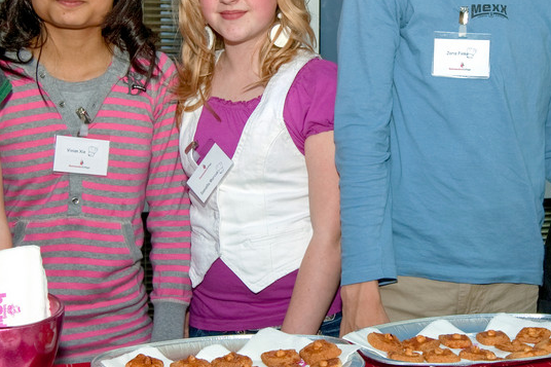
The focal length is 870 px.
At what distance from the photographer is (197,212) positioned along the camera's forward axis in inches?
80.5

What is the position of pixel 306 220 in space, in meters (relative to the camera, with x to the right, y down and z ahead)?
(0.07, 0.08, 1.99)

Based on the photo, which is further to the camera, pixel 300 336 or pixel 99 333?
pixel 99 333

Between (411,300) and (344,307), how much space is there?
0.20 m

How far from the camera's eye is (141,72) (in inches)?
79.0

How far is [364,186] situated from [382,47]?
285 mm

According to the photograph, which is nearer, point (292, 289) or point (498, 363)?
point (498, 363)

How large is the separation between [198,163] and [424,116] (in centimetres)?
54

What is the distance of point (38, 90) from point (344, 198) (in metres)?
0.73

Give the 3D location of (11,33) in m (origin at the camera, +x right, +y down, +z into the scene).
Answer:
(-0.61, -0.35, 2.02)

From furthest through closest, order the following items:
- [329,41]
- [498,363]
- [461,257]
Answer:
[329,41], [461,257], [498,363]

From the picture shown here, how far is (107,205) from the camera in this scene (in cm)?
194

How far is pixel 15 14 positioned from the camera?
2.03m

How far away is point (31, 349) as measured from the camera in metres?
1.31

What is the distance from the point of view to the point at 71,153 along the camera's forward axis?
190 cm

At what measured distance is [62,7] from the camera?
1939 mm

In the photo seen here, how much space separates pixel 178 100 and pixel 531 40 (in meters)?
0.82

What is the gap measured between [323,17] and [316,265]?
1.88 meters

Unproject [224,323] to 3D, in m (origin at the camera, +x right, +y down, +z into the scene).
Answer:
(-0.11, 0.32, 2.00)

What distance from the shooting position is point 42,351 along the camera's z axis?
1.33 meters

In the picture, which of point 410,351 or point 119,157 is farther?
point 119,157

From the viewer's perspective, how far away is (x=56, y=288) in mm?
1930

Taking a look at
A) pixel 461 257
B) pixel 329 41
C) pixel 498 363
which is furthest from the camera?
pixel 329 41
